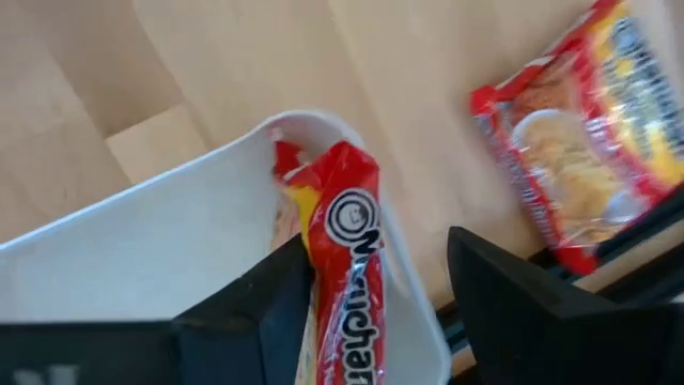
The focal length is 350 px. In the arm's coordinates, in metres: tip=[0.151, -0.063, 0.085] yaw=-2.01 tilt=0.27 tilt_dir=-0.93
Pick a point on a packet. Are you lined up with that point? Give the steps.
Packet: at (563, 129)
Spot straight below the gripper: (375, 253)
Gap right in the picture ≈ 0.120 m
Gap up in the picture ≈ 0.043 m
Picture right, in the arm's axes = (cos(yaw), sin(yaw)) = (cos(-2.01), sin(-2.01)) = (-0.425, -0.905)
Picture up, in the arm's axes = (-sin(yaw), cos(yaw)) = (0.905, -0.425)
Move = gap right · picture right + gap up · picture up = 0.120 · (-0.425, -0.905) + 0.043 · (0.905, -0.425) = (-0.012, -0.127) m
Goal = tip + move = (0.151, -0.063) + (-0.012, -0.127) = (0.139, -0.190) m
Length of the move = √((-0.012)² + (-0.127)²) = 0.128 m
Lined up (within 0.02 m)? 0.128 ≥ 0.02, so no
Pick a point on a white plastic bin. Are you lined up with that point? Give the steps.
White plastic bin: at (143, 252)
Spot straight below the gripper: (375, 253)
Gap right in the picture ≈ -0.107 m
Gap up in the picture ≈ -0.022 m
Picture right, in the arm's axes = (cos(yaw), sin(yaw)) = (cos(-2.01), sin(-2.01)) = (-0.425, -0.905)
Picture up, in the arm's axes = (-sin(yaw), cos(yaw)) = (0.905, -0.425)
Move = gap right · picture right + gap up · picture up = -0.107 · (-0.425, -0.905) + (-0.022) · (0.905, -0.425) = (0.026, 0.106) m
Goal = tip + move = (0.151, -0.063) + (0.026, 0.106) = (0.177, 0.043) m
Length of the move = √(0.026² + 0.106²) = 0.109 m
Lined up (within 0.02 m)? 0.109 ≥ 0.02, so no
